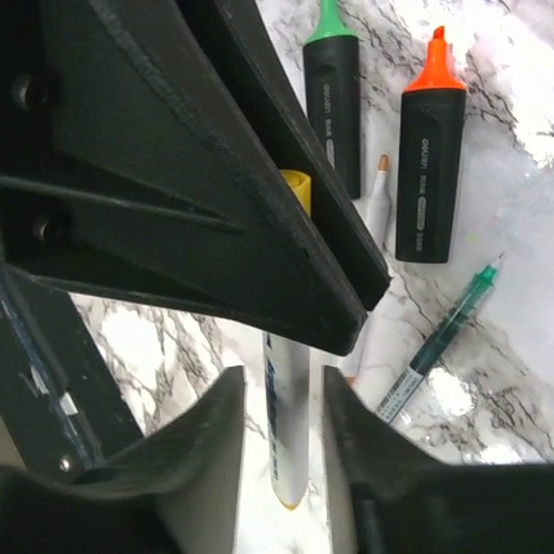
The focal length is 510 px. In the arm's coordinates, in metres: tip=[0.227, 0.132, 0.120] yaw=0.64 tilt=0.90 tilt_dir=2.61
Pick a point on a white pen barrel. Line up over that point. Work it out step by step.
White pen barrel: at (284, 446)
Going straight down, the gripper lands at: (283, 379)
Offset right in the image ≈ 0.007 m
Offset up in the image ≈ -0.015 m
Image right, in the arm's axes = (cos(yaw), sin(yaw)) = (cos(0.64), sin(0.64)) = (0.802, 0.597)
Image up, in the arm's axes = (-sin(yaw), cos(yaw)) = (-0.597, 0.802)
Move = offset right * image right + offset up * image up = 0.007 * (0.802, 0.597) + (-0.015) * (-0.597, 0.802) = (0.015, -0.008) m
New position = tip + move = (0.227, 0.132) + (0.015, -0.008) = (0.242, 0.124) m
Length of the move = sqrt(0.015^2 + (-0.008)^2) = 0.017 m
Already lined up (within 0.02 m)? 0.017 < 0.02, so yes
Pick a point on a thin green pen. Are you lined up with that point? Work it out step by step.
Thin green pen: at (444, 338)
Going straight down, the gripper lands at: (283, 379)
Offset right in the image ≈ 0.028 m
Offset up in the image ≈ 0.002 m
Image right, in the arm's axes = (cos(yaw), sin(yaw)) = (cos(0.64), sin(0.64)) = (0.802, 0.597)
Image up, in the arm's axes = (-sin(yaw), cos(yaw)) = (-0.597, 0.802)
Move = offset right * image right + offset up * image up = 0.028 * (0.802, 0.597) + 0.002 * (-0.597, 0.802) = (0.021, 0.018) m
New position = tip + move = (0.227, 0.132) + (0.021, 0.018) = (0.248, 0.150) m
Length of the move = sqrt(0.021^2 + 0.018^2) = 0.028 m
Lined up (within 0.02 m)? 0.028 >= 0.02, so no
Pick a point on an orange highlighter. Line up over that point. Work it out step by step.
Orange highlighter: at (429, 154)
Going straight down, the gripper lands at: (283, 379)
Offset right in the image ≈ 0.023 m
Offset up in the image ≈ 0.080 m
Image right, in the arm's axes = (cos(yaw), sin(yaw)) = (cos(0.64), sin(0.64)) = (0.802, 0.597)
Image up, in the arm's axes = (-sin(yaw), cos(yaw)) = (-0.597, 0.802)
Move = offset right * image right + offset up * image up = 0.023 * (0.802, 0.597) + 0.080 * (-0.597, 0.802) = (-0.029, 0.078) m
New position = tip + move = (0.227, 0.132) + (-0.029, 0.078) = (0.198, 0.210) m
Length of the move = sqrt((-0.029)^2 + 0.078^2) = 0.083 m
Already lined up (within 0.02 m)? 0.083 >= 0.02, so no
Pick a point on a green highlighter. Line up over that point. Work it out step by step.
Green highlighter: at (331, 79)
Going straight down, the gripper lands at: (283, 379)
Offset right in the image ≈ -0.022 m (as if seen from straight overhead; perspective puts the point's pixel right of the landing spot)
Offset up in the image ≈ 0.120 m
Image right, in the arm's axes = (cos(yaw), sin(yaw)) = (cos(0.64), sin(0.64)) = (0.802, 0.597)
Image up, in the arm's axes = (-sin(yaw), cos(yaw)) = (-0.597, 0.802)
Move = offset right * image right + offset up * image up = -0.022 * (0.802, 0.597) + 0.120 * (-0.597, 0.802) = (-0.089, 0.083) m
New position = tip + move = (0.227, 0.132) + (-0.089, 0.083) = (0.138, 0.215) m
Length of the move = sqrt((-0.089)^2 + 0.083^2) = 0.122 m
Already lined up (within 0.02 m)? 0.122 >= 0.02, so no
